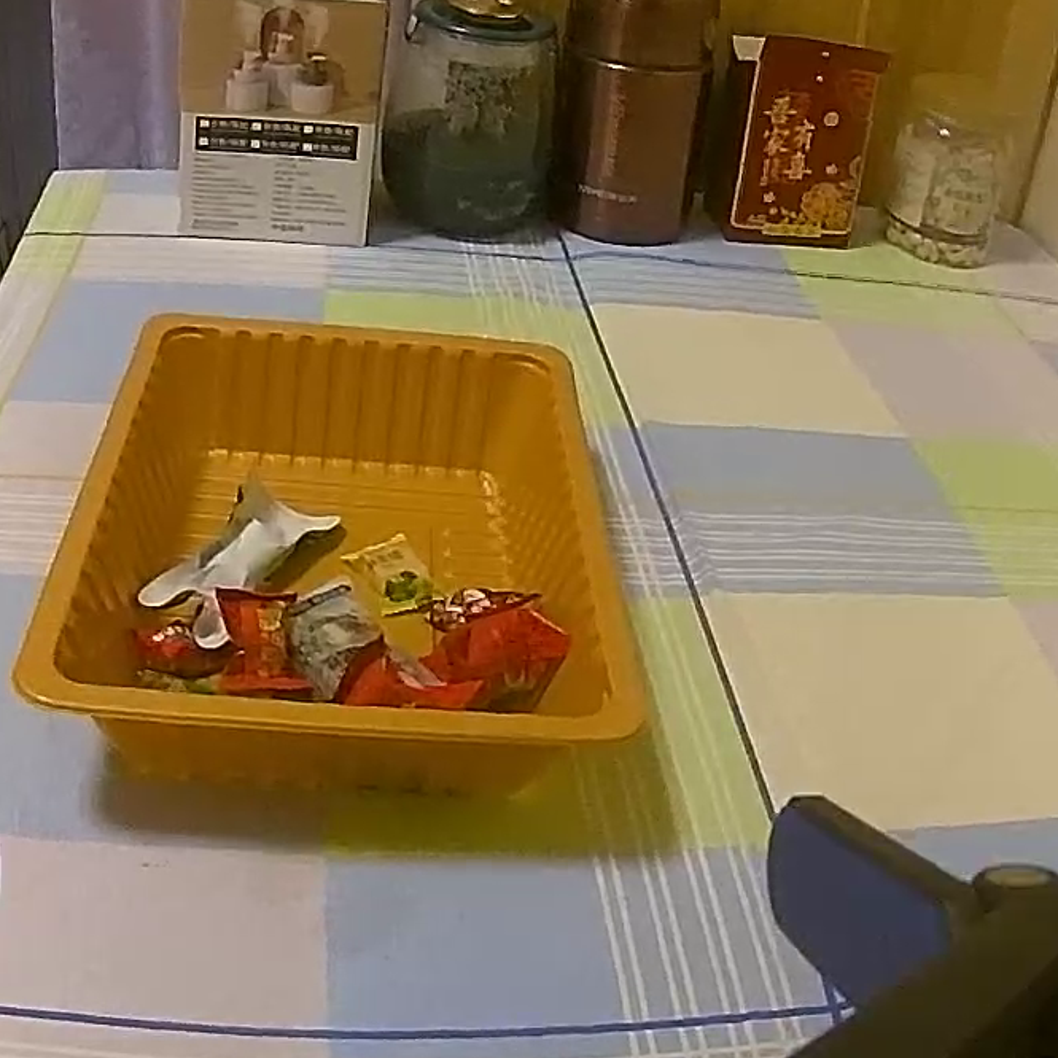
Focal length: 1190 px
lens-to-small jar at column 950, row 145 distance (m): 0.832
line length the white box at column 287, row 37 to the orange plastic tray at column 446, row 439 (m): 0.313
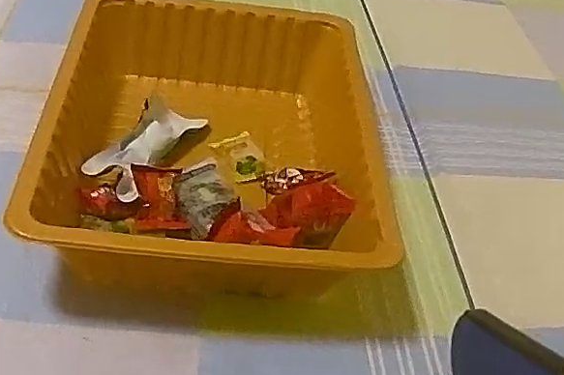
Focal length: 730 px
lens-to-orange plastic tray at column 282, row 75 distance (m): 0.593
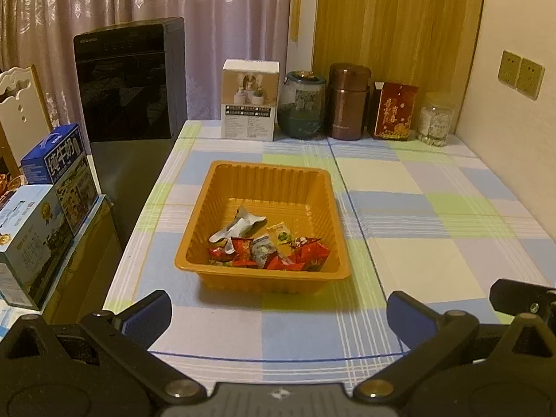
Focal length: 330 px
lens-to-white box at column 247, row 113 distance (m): 0.780
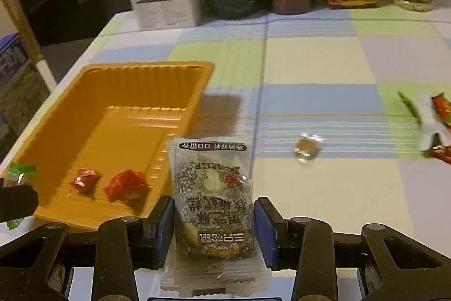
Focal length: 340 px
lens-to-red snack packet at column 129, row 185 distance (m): 0.350
